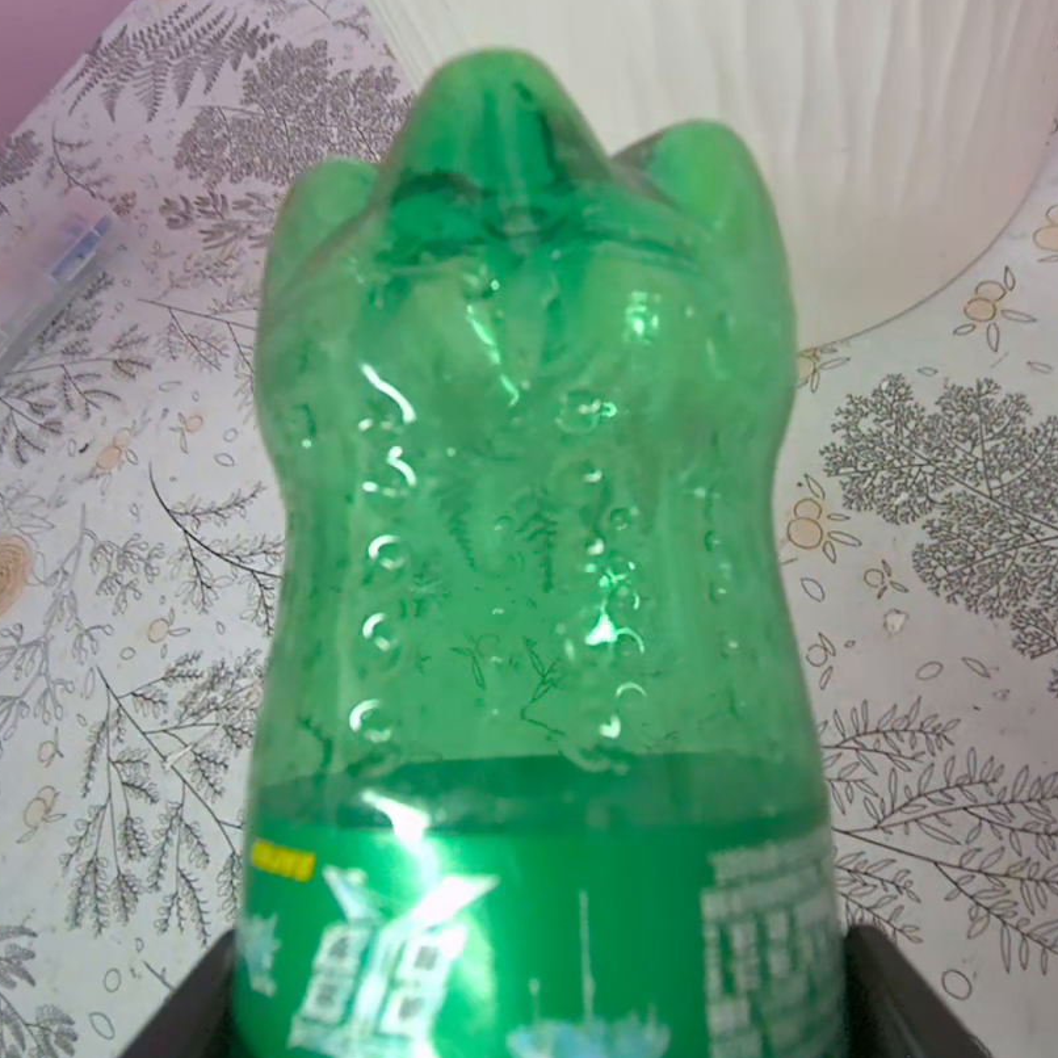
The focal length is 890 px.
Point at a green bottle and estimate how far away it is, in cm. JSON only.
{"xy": [537, 933], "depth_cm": 6.6}
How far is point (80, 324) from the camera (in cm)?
43.9
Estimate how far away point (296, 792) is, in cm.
7.5
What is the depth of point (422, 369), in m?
0.08
